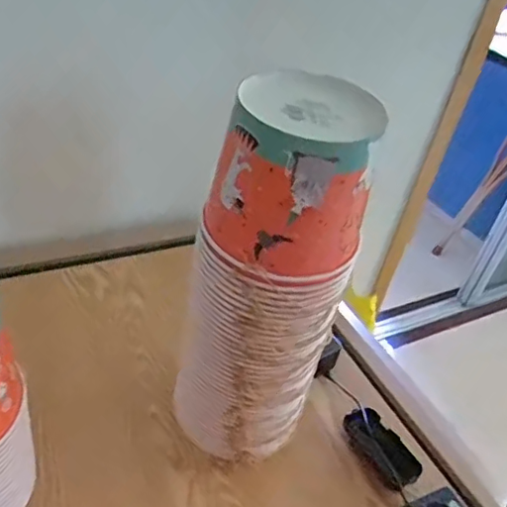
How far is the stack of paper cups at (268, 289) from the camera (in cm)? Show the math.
Edges: (322, 74), (226, 459)
Actual size ~ 41.5 cm
Apparent size = sqrt((322 - 226)**2 + (459 - 74)**2) = 397 px
Focal length ~ 570 px
Distance = focal length * actual size / apparent size = 570 * 41.5 / 397 = 59.6 cm
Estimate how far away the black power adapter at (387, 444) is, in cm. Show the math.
Edges: (350, 412), (413, 483)
Actual size ~ 11.8 cm
Apparent size = sqrt((413 - 350)**2 + (483 - 412)**2) = 95 px
Distance = focal length * actual size / apparent size = 570 * 11.8 / 95 = 70.8 cm
